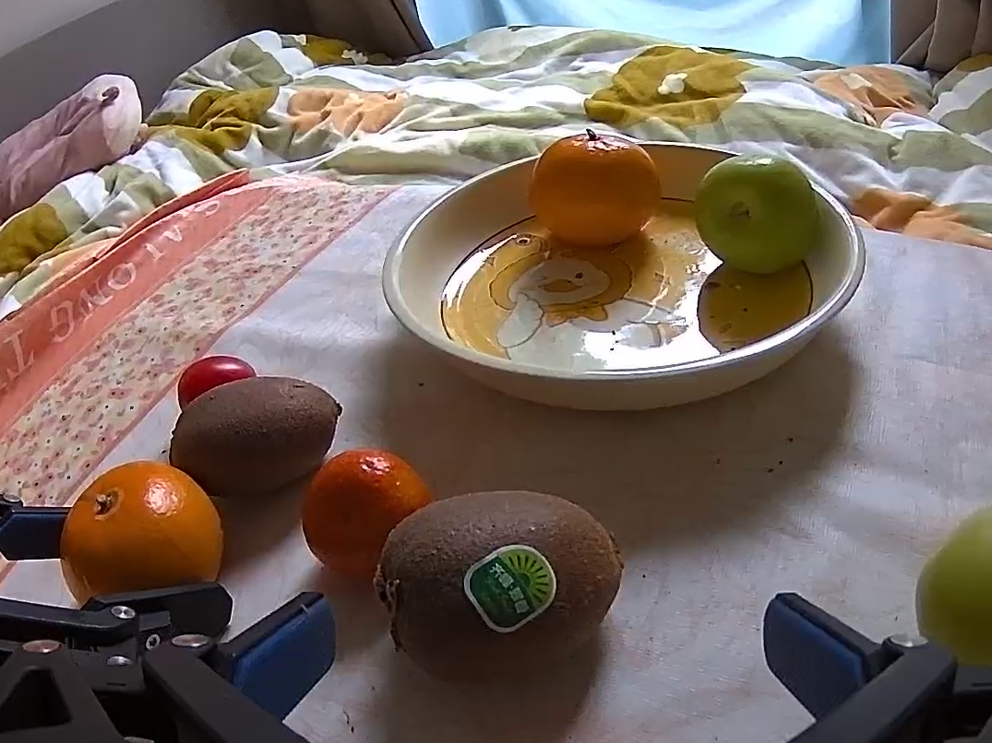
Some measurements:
Which way would you flick the green apple at (758, 213), left or right from the camera's view, to shrink its gap to the kiwi at (496, 583)?
left
Printed on a clear overhead transparency and flipped over, which side of the kiwi at (496, 583) would the green apple at (758, 213) show up on, right or left?
left
